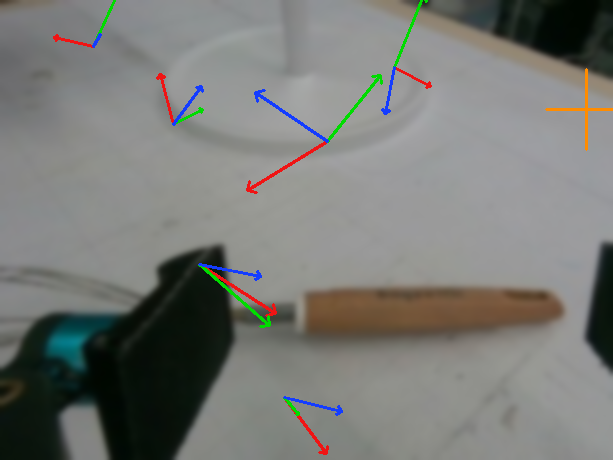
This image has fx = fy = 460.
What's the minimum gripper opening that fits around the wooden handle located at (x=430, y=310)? 1.9 centimeters
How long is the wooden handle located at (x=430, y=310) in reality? 11.7 centimeters
